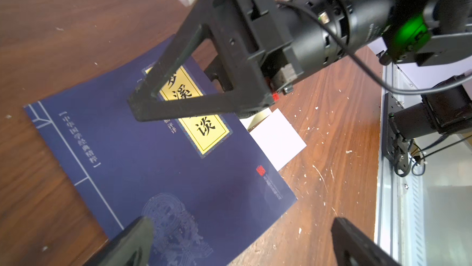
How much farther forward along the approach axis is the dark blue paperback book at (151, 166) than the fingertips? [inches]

The dark blue paperback book at (151, 166) is 2.4 in ahead.

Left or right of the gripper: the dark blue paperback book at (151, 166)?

The answer is left.

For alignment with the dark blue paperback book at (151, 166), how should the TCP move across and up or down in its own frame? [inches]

To line the gripper up with the dark blue paperback book at (151, 166) in its own frame, it should move 3.1 in left and 0.8 in down.

